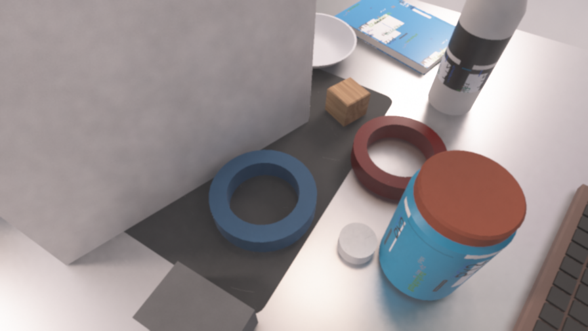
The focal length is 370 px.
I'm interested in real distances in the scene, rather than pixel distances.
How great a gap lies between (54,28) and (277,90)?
8.43 inches

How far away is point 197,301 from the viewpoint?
0.298m

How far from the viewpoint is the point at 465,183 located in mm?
261

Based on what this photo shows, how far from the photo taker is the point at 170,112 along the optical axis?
0.317m

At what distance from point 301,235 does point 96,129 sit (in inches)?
8.28

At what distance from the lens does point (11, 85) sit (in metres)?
0.222

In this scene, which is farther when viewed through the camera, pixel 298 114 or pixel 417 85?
pixel 417 85

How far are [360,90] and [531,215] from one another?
0.236 m

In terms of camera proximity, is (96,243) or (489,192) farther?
(96,243)

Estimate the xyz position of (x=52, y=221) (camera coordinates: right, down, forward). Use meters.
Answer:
(-0.205, 0.048, 0.311)

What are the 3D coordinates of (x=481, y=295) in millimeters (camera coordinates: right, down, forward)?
(177, 122, 345)

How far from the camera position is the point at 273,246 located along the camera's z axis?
360 millimetres

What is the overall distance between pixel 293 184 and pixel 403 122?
0.510 ft

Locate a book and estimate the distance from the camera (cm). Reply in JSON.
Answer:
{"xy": [400, 31], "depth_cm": 56.7}

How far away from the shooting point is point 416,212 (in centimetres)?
26.6

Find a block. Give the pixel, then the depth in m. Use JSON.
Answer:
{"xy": [193, 305], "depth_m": 0.296}

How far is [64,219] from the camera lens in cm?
31.8

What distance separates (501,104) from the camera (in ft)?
1.626

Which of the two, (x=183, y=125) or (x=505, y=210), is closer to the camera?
(x=505, y=210)
